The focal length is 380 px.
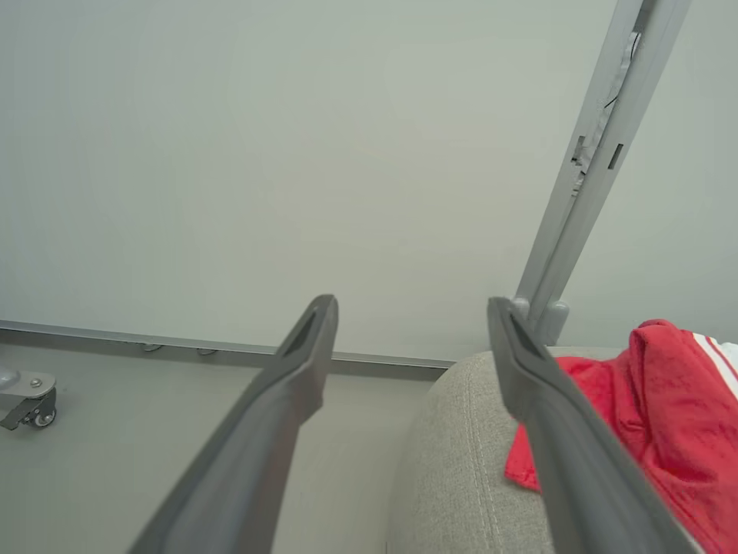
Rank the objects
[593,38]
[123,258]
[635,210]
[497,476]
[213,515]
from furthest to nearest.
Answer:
[123,258] → [635,210] → [593,38] → [497,476] → [213,515]

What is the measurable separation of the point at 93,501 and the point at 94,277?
13.20 inches

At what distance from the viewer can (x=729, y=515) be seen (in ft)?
0.52

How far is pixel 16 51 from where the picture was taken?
46.5 centimetres

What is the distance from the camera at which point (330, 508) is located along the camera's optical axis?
54.8 centimetres

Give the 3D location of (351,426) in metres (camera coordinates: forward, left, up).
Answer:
(0.666, 0.029, -0.263)

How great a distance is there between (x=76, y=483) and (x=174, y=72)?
1.909ft

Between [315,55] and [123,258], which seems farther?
[123,258]

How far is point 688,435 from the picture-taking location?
18.1 cm

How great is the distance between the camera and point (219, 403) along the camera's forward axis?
0.69m

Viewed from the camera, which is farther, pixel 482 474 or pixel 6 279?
pixel 6 279

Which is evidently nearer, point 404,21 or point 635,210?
point 404,21

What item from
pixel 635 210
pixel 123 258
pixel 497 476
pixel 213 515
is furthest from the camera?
pixel 123 258

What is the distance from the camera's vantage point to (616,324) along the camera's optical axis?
639 mm

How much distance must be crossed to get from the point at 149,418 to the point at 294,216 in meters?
0.42

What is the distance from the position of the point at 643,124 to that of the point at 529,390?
0.56 metres

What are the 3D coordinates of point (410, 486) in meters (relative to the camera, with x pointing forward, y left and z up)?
(0.335, -0.037, -0.188)

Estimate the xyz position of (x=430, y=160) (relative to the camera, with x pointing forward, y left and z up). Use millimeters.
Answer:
(512, -85, 159)

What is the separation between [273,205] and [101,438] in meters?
0.46

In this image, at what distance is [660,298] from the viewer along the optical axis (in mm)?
605

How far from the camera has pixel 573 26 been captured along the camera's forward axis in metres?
0.42

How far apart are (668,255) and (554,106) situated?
1.040 feet

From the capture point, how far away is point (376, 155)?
51.3 centimetres
